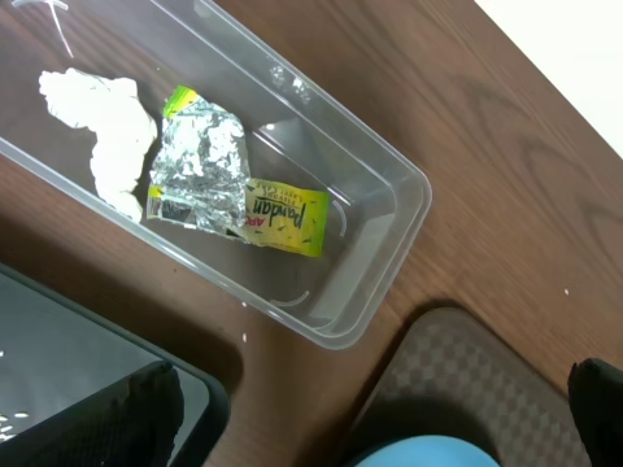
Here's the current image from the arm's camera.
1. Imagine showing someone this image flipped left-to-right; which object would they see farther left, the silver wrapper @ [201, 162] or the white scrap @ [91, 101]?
The silver wrapper
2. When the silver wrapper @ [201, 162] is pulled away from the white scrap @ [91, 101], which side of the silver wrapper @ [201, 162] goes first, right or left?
Right
